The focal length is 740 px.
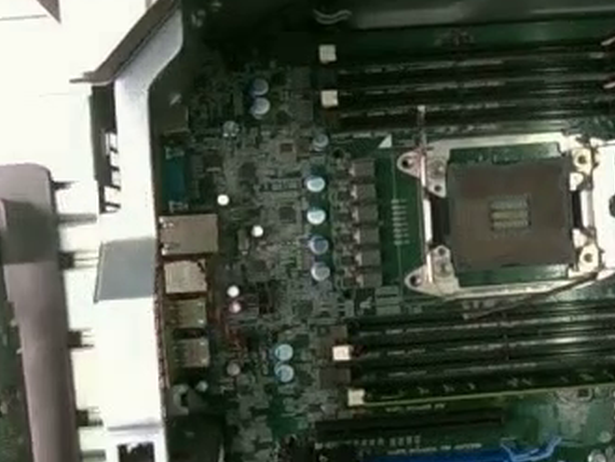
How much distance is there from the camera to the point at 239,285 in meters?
0.346

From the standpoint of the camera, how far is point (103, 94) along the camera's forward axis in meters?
0.212

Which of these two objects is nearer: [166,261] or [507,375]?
[166,261]

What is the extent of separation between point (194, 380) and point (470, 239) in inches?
5.74

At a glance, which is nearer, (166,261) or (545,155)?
(166,261)

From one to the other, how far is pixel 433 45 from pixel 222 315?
16.2 centimetres

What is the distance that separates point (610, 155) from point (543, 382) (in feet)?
0.365

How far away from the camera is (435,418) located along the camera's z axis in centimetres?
34.8

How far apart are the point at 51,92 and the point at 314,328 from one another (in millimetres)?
175

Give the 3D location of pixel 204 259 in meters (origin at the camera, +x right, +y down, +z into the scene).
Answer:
(-0.045, 0.013, 0.321)

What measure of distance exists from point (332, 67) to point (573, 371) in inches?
7.22

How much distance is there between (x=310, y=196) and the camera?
1.145ft

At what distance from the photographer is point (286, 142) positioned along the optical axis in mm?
349

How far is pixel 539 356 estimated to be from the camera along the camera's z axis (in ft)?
1.160

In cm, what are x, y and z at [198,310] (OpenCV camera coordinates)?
(-5.0, 3.6, 33.1)

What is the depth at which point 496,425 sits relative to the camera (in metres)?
0.351

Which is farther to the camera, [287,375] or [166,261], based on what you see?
[287,375]

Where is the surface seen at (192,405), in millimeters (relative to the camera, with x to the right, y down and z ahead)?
(-52, 79, 331)

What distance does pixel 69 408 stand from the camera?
0.357 m

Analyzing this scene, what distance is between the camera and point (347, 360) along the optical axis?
33.4cm

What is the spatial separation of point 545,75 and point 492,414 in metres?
0.163
